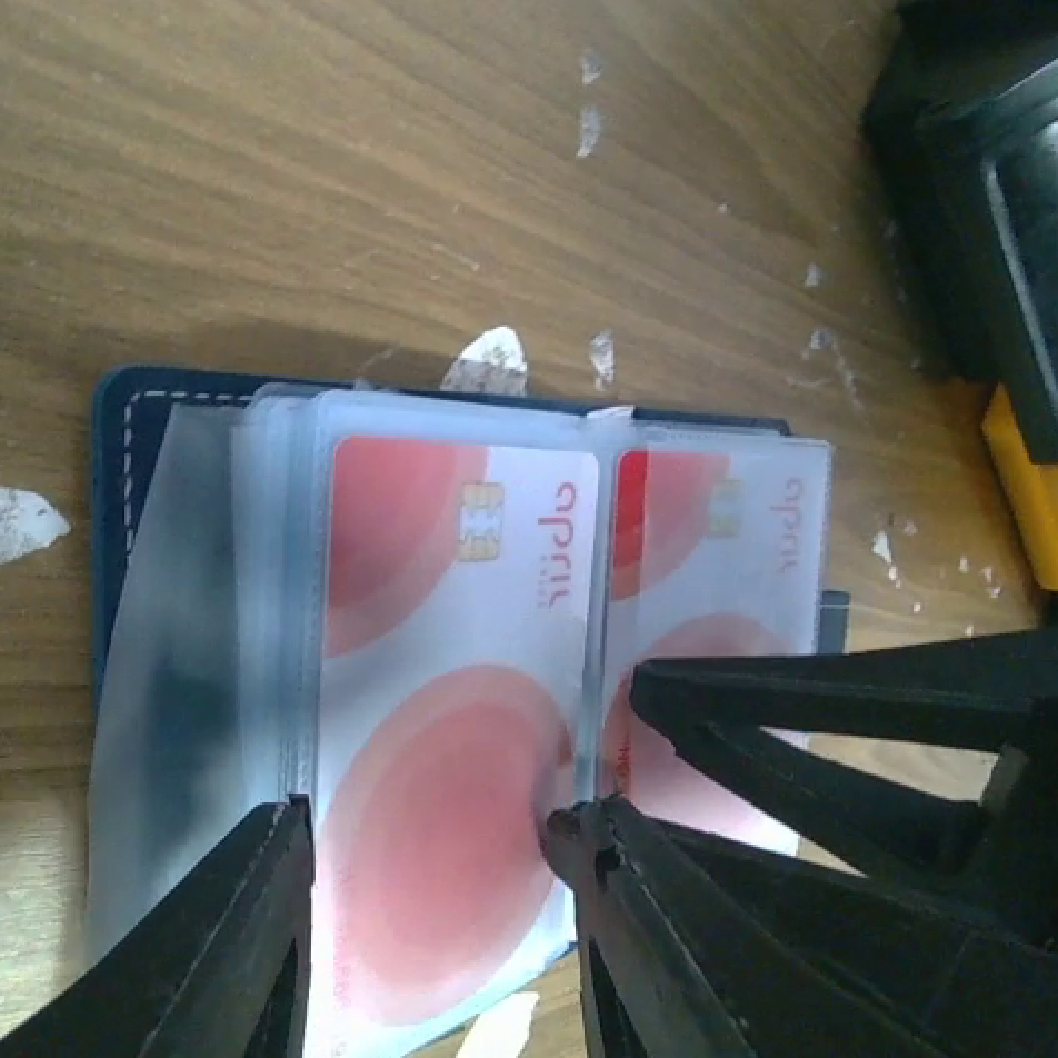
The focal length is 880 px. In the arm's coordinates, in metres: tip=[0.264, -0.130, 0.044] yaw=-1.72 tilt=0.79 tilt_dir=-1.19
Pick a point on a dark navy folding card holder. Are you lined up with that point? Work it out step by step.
Dark navy folding card holder: pixel (118, 536)
Spot straight below the gripper: (334, 803)
Gap right in the image ~ -0.021 m
Gap up in the image ~ 0.035 m
Image right, in the arm's axes = (cos(yaw), sin(yaw)) = (cos(-1.72), sin(-1.72)) = (-0.149, -0.989)
Image up, in the arm's axes = (-sin(yaw), cos(yaw)) = (0.989, -0.149)
Move = gap right * image right + gap up * image up = -0.021 * (-0.149, -0.989) + 0.035 * (0.989, -0.149) = (0.038, 0.016) m
Target = tip + move = (0.264, -0.130) + (0.038, 0.016) = (0.302, -0.114) m
Length of the move = sqrt(0.038**2 + 0.016**2) = 0.041 m
Lined up (within 0.02 m)? 0.041 >= 0.02, so no
